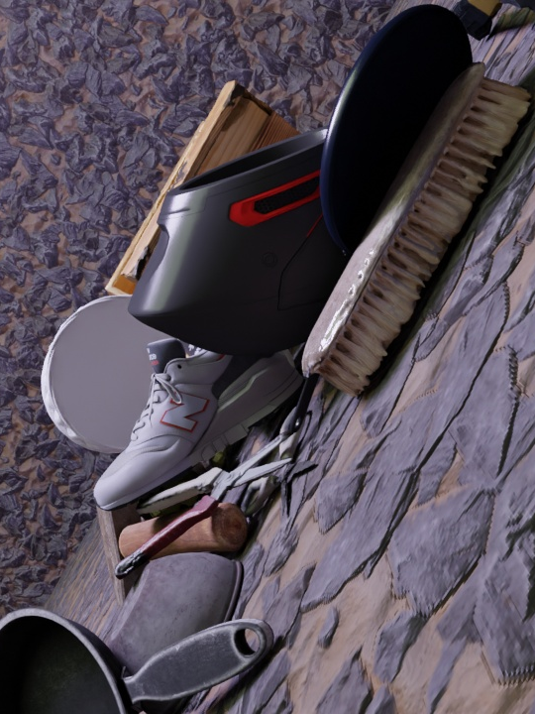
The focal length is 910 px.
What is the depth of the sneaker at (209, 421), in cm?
89.9
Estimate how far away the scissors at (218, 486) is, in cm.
80.2
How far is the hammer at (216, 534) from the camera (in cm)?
90.8
